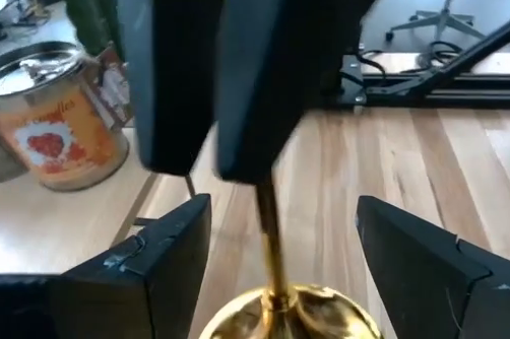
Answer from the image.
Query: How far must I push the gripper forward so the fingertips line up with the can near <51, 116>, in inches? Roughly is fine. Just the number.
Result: 5
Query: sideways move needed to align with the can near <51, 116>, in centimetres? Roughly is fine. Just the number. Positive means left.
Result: 15
